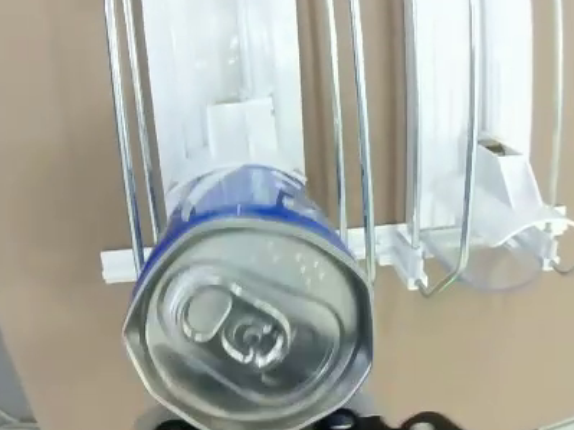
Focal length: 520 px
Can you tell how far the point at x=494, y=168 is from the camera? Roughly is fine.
Maybe 21 cm.
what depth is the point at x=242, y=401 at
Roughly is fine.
Close to 10 cm.
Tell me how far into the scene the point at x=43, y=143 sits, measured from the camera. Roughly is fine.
Looks like 22 cm.
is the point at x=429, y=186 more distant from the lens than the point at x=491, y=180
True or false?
True
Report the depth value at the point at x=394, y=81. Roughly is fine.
It's roughly 23 cm from the lens.
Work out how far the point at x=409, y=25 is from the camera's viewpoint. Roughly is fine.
Looks like 22 cm.
